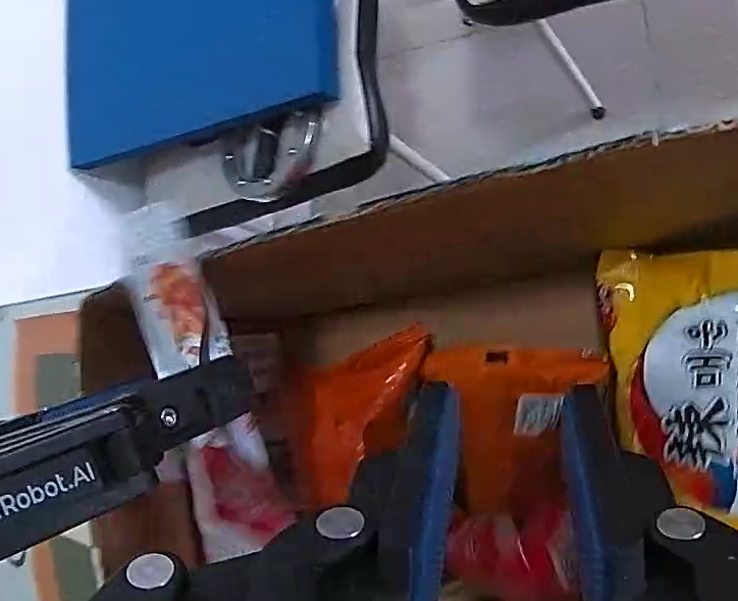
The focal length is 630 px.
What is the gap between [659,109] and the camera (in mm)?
913

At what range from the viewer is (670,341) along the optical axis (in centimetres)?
20.1

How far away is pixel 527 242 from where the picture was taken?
20.7cm

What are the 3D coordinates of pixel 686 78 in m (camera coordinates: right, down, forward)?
(0.511, -0.364, 0.888)

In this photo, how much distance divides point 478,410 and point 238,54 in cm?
65.5

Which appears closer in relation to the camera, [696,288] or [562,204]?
[562,204]

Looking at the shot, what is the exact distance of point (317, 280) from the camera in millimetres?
245

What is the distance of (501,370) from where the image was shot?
0.241 m

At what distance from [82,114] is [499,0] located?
2.058 feet

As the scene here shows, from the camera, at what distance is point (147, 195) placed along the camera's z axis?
0.981 meters

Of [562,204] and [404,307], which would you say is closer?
[562,204]

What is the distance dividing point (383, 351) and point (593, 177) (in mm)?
140

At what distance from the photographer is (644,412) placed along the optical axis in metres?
0.197

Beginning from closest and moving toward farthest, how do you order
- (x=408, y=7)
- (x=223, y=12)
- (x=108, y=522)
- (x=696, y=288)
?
(x=696, y=288), (x=108, y=522), (x=223, y=12), (x=408, y=7)

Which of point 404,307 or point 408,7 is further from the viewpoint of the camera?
point 408,7

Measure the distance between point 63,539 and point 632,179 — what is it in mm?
568

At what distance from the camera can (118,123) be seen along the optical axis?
0.831 m

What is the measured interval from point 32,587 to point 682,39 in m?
1.210

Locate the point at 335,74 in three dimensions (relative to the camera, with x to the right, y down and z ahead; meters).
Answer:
(-0.048, -0.273, 0.739)

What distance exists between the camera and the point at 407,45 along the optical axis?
117.2cm

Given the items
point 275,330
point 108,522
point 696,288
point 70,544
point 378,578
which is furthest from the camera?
point 70,544

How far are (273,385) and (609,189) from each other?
0.674 feet

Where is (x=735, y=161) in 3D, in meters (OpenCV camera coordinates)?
(0.092, -0.035, 0.138)
